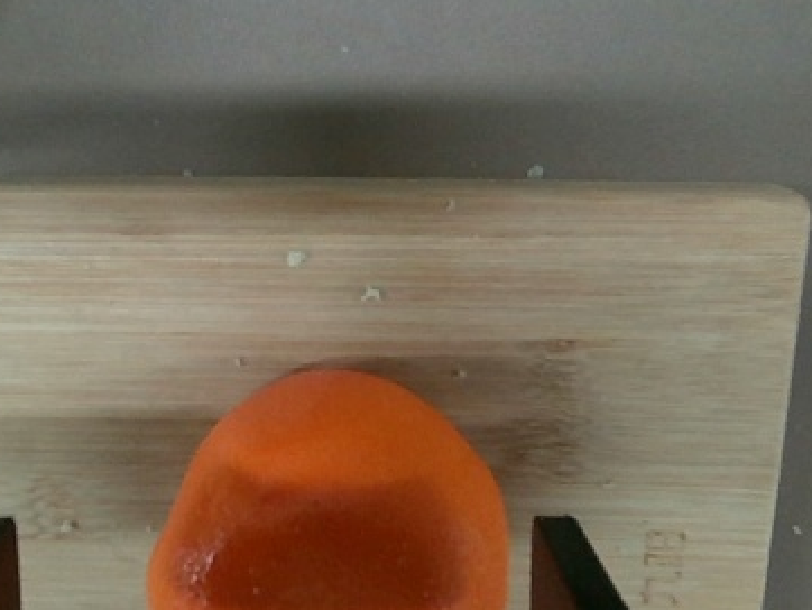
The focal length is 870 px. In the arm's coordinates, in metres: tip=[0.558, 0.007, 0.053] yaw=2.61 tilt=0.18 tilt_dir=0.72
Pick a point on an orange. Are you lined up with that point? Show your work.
Orange: at (328, 577)
Where the gripper would land: (277, 535)
Error right in the picture ≈ 0.010 m
Error up in the picture ≈ -0.003 m
Picture right, in the arm's axes = (cos(yaw), sin(yaw)) = (cos(2.61), sin(2.61)) = (-0.862, 0.507)
Picture up, in the arm's axes = (-sin(yaw), cos(yaw)) = (-0.507, -0.862)
Move = error right * picture right + error up * picture up = 0.010 * (-0.862, 0.507) + (-0.003) * (-0.507, -0.862) = (-0.007, 0.008) m
New position = tip + move = (0.558, 0.007) + (-0.007, 0.008) = (0.551, 0.015) m
Length of the move = sqrt((-0.007)^2 + 0.008^2) = 0.011 m
Lined up (within 0.02 m)? 0.011 < 0.02, so yes
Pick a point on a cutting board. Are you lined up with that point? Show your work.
Cutting board: at (39, 344)
Where the gripper would land: (277, 535)
Error right in the picture ≈ -0.062 m
Error up in the picture ≈ 0.018 m
Picture right, in the arm's axes = (cos(yaw), sin(yaw)) = (cos(2.61), sin(2.61)) = (-0.862, 0.507)
Picture up, in the arm's axes = (-sin(yaw), cos(yaw)) = (-0.507, -0.862)
Move = error right * picture right + error up * picture up = -0.062 * (-0.862, 0.507) + 0.018 * (-0.507, -0.862) = (0.044, -0.047) m
New position = tip + move = (0.558, 0.007) + (0.044, -0.047) = (0.602, -0.040) m
Length of the move = sqrt(0.044^2 + (-0.047)^2) = 0.064 m
Lined up (within 0.02 m)? 0.064 >= 0.02, so no
